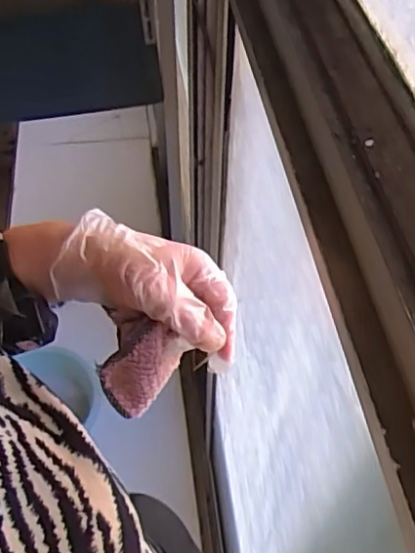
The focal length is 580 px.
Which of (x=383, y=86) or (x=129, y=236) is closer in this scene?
(x=383, y=86)

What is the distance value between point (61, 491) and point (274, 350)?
0.944ft

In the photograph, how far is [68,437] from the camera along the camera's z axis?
30.2cm

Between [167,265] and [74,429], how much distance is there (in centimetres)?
16.7

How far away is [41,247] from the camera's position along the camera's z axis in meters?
0.456

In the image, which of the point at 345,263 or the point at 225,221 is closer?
the point at 345,263

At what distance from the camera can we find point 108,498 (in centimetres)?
29.1

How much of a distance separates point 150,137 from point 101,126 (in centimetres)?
19.8

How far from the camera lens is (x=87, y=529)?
27.4cm

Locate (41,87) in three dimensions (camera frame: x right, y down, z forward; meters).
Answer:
(-0.274, -0.313, 0.964)

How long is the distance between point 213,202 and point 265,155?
0.624 m

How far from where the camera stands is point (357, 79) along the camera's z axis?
0.281m

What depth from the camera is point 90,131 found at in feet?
7.097

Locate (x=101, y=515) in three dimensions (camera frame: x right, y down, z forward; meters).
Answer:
(-0.052, 0.117, 0.282)

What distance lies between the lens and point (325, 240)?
0.265 m

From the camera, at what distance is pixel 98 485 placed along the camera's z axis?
292 mm

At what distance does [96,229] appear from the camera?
44.6 centimetres

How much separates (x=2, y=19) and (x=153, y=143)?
128.3 cm

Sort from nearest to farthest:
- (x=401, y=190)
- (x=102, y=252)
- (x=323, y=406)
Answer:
(x=401, y=190)
(x=323, y=406)
(x=102, y=252)

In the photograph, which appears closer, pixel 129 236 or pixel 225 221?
pixel 129 236

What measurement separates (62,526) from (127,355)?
193mm

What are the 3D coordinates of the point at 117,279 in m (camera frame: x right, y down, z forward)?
(-0.067, 0.002, 0.433)

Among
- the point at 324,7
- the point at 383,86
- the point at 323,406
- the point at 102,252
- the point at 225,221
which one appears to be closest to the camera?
the point at 383,86
